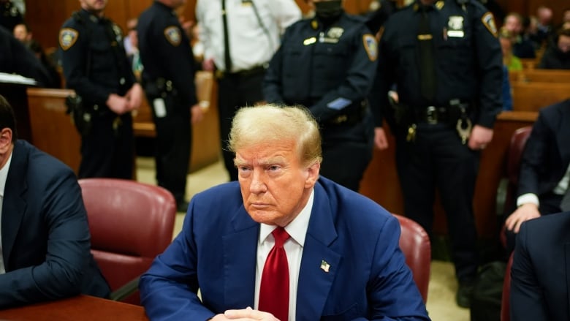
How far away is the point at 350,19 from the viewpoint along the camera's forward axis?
10.6ft

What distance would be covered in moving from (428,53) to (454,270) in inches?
47.7

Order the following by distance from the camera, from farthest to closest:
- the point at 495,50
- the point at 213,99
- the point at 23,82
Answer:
1. the point at 213,99
2. the point at 495,50
3. the point at 23,82

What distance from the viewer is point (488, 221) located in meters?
3.77

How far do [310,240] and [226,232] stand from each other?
0.74 feet

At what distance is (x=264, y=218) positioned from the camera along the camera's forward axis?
5.02ft

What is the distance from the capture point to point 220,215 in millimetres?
1670

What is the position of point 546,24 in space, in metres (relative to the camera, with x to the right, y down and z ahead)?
(4.85, -2.52, 11.85)

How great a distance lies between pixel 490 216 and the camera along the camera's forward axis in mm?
3760

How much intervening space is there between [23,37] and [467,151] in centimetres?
466

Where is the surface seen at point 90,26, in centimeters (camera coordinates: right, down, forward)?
(-119, -82, 390)

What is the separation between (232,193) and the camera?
66.9 inches

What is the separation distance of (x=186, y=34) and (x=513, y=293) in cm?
341

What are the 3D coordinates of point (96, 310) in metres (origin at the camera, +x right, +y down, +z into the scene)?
(-0.47, 0.37, 1.60)

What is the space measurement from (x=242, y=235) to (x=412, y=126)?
190 centimetres

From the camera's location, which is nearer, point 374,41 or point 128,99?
point 374,41

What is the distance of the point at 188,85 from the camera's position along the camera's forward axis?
14.7 feet

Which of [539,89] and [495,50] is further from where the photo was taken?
[539,89]

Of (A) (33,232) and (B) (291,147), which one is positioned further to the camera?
(A) (33,232)

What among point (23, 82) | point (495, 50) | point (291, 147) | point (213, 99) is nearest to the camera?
point (291, 147)

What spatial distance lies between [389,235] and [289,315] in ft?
1.04

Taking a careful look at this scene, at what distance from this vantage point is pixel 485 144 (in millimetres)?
3234

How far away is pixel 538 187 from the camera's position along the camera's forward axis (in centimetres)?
291
